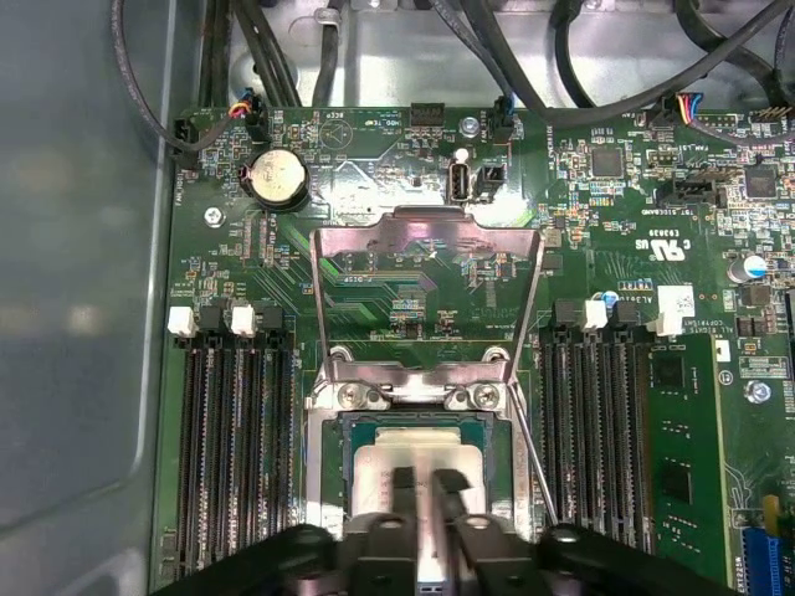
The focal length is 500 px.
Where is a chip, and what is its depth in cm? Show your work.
Position in the image: (760, 176)
Edges: (760, 167), (760, 198)
Size in the image = 198 − 167 = 31 px
Physical size ≈ 1.2 cm
Depth = focal length × physical size ÷ size in the image = 500 × 1.2 ÷ 31 = 19.4 cm
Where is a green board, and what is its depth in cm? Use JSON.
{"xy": [420, 307], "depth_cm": 17.7}
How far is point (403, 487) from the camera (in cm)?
14.4
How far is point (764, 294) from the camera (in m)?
0.174
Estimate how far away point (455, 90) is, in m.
0.203
